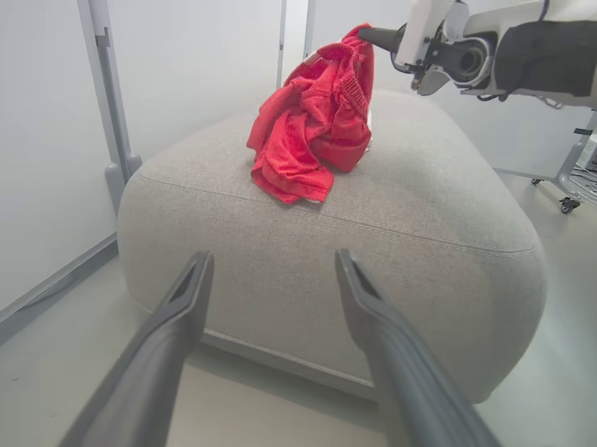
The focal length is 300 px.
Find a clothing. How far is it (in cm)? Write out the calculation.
Location: (311, 129)
Edges: (261, 188), (373, 64)
Size in the image = √((373 − 261)² + (188 − 64)²) = 167 px
True size ≈ 19.9 cm
Depth = focal length × true size / size in the image = 300 × 19.9 / 167 = 35.7 cm
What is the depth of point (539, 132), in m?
1.269
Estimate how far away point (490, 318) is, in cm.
31.6
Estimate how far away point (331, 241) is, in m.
0.339
